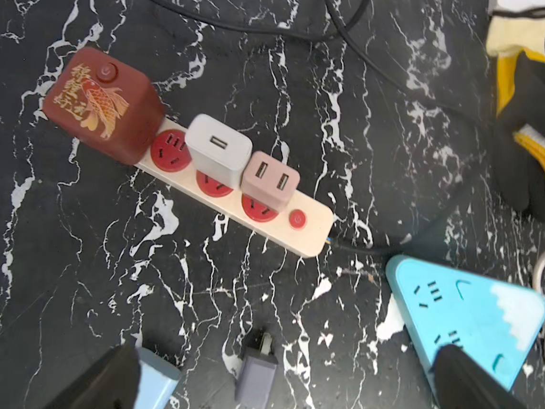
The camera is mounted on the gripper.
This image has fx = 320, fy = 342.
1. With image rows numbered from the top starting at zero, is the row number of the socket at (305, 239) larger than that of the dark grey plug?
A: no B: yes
A: no
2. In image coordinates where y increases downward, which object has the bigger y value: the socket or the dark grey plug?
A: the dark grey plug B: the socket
A: the dark grey plug
